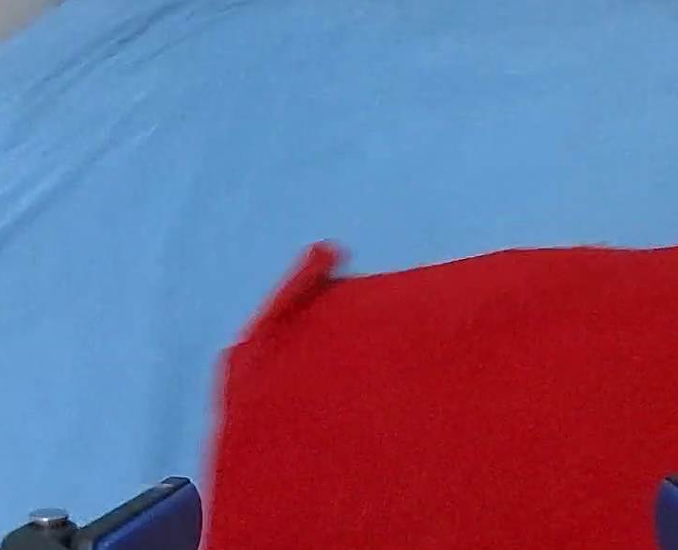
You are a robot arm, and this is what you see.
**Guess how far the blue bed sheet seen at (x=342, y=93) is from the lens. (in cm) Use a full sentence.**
The depth at the blue bed sheet seen at (x=342, y=93) is 58.4 cm.

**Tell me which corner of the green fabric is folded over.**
The fabric is red, not green; its upper-left corner.

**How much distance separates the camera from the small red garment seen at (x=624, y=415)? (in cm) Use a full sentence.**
From the viewpoint of this photo, the small red garment seen at (x=624, y=415) is 27.2 cm away.

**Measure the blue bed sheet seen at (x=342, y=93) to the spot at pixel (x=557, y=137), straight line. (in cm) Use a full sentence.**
The straight-line distance between the blue bed sheet seen at (x=342, y=93) and the spot at pixel (x=557, y=137) is 18.6 cm.

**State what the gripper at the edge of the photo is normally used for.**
It is normally used for grasping and holding objects.

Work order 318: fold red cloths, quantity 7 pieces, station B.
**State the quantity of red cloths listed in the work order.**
The work order lists 7 pieces.

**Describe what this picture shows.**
A piece of red fabric with one corner folded over lies on a light blue cloth, with the tips of a gripper visible at the bottom edge.

